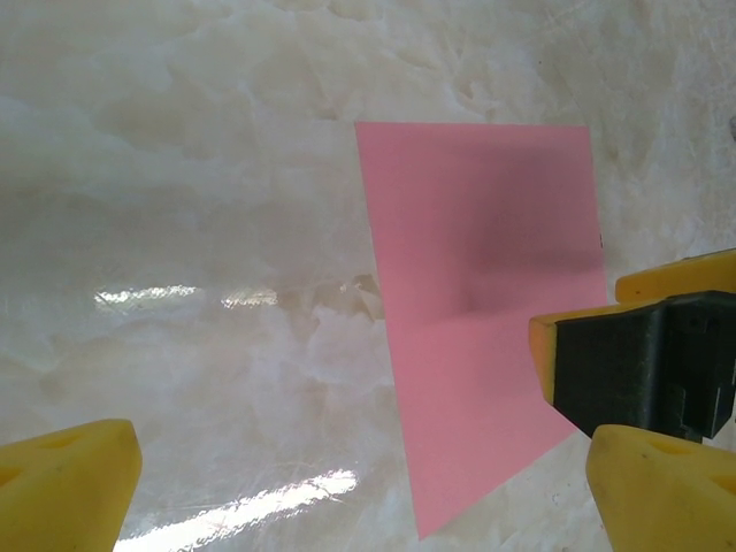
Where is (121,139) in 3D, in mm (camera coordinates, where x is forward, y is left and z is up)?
(137, 73, 43)

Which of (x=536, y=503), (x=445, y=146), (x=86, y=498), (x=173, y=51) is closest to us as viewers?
(x=86, y=498)

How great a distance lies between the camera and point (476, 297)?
0.230 meters

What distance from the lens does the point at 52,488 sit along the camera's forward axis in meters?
0.069

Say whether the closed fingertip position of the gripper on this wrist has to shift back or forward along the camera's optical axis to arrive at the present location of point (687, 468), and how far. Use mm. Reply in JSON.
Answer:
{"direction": "back", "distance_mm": 23}

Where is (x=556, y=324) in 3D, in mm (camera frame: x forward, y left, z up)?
(160, -69, -16)

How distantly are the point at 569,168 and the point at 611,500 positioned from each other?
240 mm

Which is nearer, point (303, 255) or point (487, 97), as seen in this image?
point (303, 255)

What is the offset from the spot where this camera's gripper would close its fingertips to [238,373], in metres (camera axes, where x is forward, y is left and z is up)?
(0.065, 0.044, 0.002)

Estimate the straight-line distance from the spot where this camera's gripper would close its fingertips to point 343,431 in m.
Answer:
0.094

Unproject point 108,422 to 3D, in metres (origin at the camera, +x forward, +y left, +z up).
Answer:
(0.087, 0.049, -0.028)

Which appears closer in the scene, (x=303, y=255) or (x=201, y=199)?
(x=201, y=199)

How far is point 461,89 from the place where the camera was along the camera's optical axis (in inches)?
8.85

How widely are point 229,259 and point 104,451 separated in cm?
8.4

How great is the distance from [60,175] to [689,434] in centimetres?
20.1

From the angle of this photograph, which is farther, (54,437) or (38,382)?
(38,382)

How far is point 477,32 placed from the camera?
0.233 m

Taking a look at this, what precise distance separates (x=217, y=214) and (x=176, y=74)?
4.7 cm

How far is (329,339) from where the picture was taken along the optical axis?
0.180 m

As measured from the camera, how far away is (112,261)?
0.136m

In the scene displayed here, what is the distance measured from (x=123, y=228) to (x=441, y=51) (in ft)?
0.544

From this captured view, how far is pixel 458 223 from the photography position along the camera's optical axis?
0.730ft

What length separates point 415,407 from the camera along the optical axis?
0.675ft

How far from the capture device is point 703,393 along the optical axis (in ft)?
0.432

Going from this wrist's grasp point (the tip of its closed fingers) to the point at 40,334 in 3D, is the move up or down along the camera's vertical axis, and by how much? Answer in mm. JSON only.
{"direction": "up", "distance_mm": 19}

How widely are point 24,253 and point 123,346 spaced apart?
3.7 cm

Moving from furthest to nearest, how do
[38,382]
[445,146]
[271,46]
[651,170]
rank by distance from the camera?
[651,170], [445,146], [271,46], [38,382]
